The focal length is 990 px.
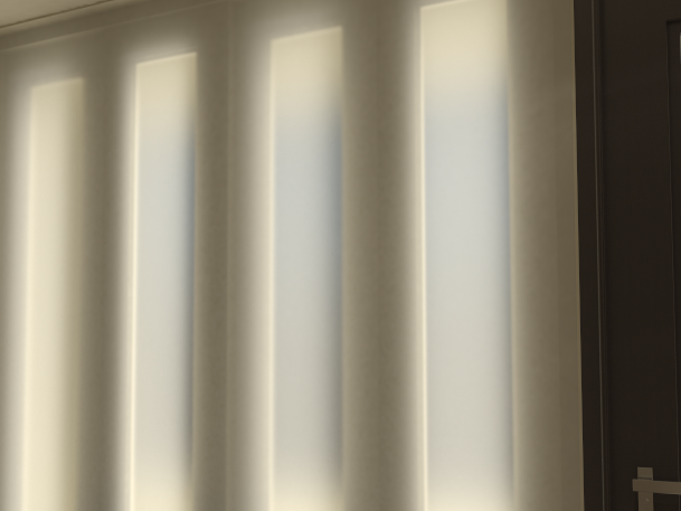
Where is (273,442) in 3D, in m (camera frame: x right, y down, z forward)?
(-0.20, 0.55, 2.94)

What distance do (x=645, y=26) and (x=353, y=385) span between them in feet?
4.07

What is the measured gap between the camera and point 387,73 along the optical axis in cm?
280

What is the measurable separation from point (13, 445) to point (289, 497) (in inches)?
47.6

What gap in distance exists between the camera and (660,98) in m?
2.39

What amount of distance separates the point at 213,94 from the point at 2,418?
55.9 inches

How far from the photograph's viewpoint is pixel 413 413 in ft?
8.79

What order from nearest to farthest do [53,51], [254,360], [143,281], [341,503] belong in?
[341,503]
[254,360]
[143,281]
[53,51]

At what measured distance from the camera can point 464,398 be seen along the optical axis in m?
2.59

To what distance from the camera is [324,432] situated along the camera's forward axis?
2840 millimetres

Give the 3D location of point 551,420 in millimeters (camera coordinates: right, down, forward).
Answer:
(530, 416, 2448)

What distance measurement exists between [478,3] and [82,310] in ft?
5.59

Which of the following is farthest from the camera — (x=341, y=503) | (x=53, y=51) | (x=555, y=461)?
(x=53, y=51)

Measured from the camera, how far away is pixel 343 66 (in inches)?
114

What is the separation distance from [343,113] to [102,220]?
1012mm

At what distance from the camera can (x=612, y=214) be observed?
8.00 feet

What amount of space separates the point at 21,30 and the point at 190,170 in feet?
3.32

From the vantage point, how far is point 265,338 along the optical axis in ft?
9.80

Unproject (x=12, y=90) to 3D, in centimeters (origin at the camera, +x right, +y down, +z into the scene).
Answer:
(-118, -60, 373)

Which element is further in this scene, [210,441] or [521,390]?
[210,441]

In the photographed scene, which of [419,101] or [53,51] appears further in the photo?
[53,51]

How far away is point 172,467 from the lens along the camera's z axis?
3.16m

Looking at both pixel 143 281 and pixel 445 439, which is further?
pixel 143 281
